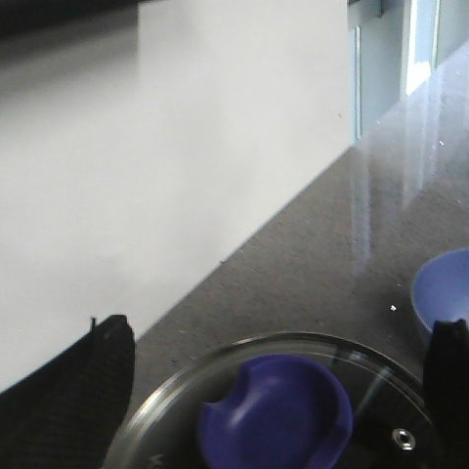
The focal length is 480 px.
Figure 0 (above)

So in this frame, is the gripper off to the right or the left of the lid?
left
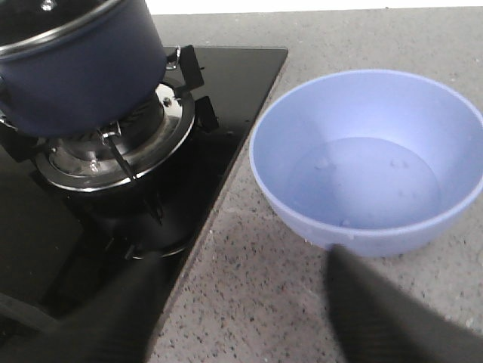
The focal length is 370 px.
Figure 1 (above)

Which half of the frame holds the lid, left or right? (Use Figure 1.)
left
